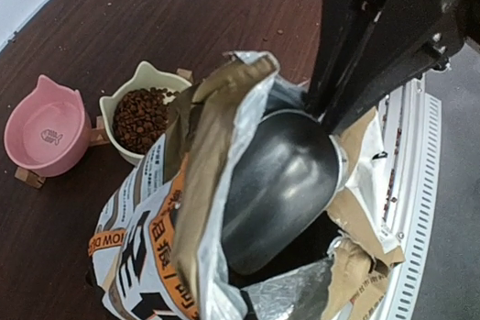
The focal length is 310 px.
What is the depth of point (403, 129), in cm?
44.3
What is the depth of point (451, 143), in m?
0.43
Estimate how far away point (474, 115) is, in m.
0.46
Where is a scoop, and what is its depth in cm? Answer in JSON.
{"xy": [287, 176], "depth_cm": 13.2}
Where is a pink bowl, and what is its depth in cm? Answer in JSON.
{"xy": [47, 133], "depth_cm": 39.2}
